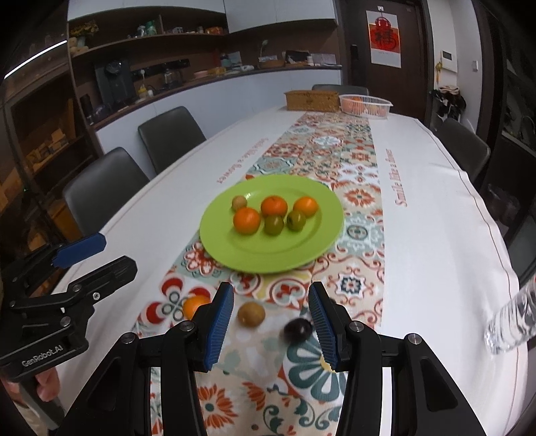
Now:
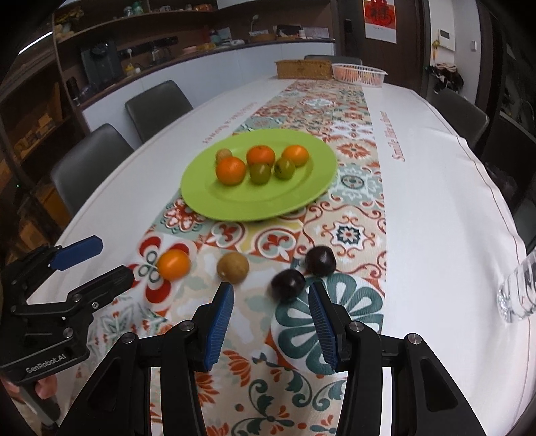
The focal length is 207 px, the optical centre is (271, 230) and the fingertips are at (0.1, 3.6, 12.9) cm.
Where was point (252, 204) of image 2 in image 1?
[267, 255]
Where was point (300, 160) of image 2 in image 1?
[310, 212]
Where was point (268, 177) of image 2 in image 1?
[281, 228]
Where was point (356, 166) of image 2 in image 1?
[361, 215]
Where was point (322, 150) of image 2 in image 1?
[330, 201]
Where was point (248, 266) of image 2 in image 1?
[264, 313]
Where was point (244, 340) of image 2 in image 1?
[260, 374]
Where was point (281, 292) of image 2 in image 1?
[292, 337]
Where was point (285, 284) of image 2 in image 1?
[295, 331]
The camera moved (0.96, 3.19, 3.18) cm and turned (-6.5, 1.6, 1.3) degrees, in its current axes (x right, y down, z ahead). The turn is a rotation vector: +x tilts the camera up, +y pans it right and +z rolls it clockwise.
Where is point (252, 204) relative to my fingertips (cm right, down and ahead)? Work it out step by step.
In image 1: (267, 255)
Lens distortion: small
Without the rotation = (267, 255) rotated by (6.5, -1.6, -1.3) degrees = (262, 232)
Shift in y = 232 − 204 = 28 px
Pixels from centre = 232 − 230 = 2 px
Depth = (focal length × move down − pixels from centre × move ahead) ÷ shift = (207 × 3.19 − 2 × 3.18) ÷ 28 = (660.33 − 6.36) ÷ 28 = 653.97 ÷ 28 = 23.4 cm
Right of the camera = (x − centre x) × depth ÷ focal length = (252 − 271) × 23.4 ÷ 207 = -2.1 cm
Down from the camera = (y − centre y) × depth ÷ focal length = (204 − 230) × 23.4 ÷ 207 = -2.9 cm
From the fingertips = (right, down, depth) − fingertips = (-2.1, -2.9, 23.4) − (0.1, 3.6, 12.9) = (-2.2, -6.5, 10.5) cm
Between the fingers? no
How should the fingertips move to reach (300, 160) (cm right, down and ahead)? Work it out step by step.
In image 1: (310, 212)
Lens distortion: too large to triangulate
Depth ≈ 26.6 cm
Right of the camera ≈ 3.9 cm
Down from the camera ≈ -9.4 cm
From the fingertips = (right, down, depth) − fingertips = (3.9, -9.4, 26.6) − (0.1, 3.6, 12.9) = (3.8, -13.0, 13.7) cm
Between the fingers? no
